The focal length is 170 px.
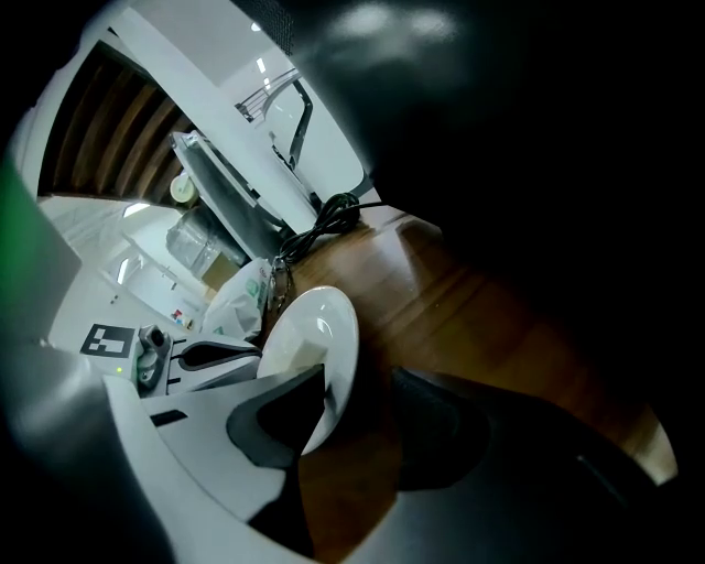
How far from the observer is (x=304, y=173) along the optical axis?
3.761ft

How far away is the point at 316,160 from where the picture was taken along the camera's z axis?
1.01 meters

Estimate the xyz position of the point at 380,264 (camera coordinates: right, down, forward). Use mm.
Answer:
(40, -28, 230)

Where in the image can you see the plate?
(325, 321)

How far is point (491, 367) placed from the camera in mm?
100

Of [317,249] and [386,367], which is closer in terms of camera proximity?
[386,367]

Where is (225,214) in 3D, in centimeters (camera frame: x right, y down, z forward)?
(-68.7, -38.4, 73.1)

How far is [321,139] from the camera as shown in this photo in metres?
0.89

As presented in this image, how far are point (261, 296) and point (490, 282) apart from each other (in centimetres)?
33.5

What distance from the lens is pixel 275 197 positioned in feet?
2.83

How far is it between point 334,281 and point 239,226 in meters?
0.94

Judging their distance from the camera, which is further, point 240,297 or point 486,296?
point 240,297

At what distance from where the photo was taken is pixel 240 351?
18.0cm

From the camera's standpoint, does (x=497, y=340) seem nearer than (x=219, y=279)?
Yes

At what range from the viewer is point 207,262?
168.7 centimetres

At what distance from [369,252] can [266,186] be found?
3.000 feet

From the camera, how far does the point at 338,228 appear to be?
323 mm

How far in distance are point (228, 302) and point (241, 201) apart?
43.50 inches
